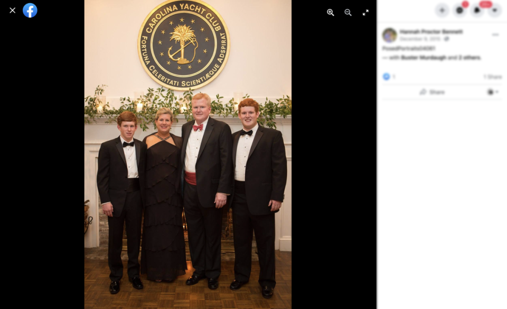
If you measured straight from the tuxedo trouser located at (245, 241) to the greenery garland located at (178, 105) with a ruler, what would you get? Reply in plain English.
Best guess: 1.87 m.
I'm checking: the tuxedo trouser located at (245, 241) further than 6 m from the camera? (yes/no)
no
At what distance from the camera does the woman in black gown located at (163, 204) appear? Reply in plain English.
Around 3.43 m.
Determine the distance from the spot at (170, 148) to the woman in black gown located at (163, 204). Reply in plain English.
Approximately 0.54 m.
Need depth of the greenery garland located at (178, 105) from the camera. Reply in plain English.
The greenery garland located at (178, 105) sits about 4.28 m away.
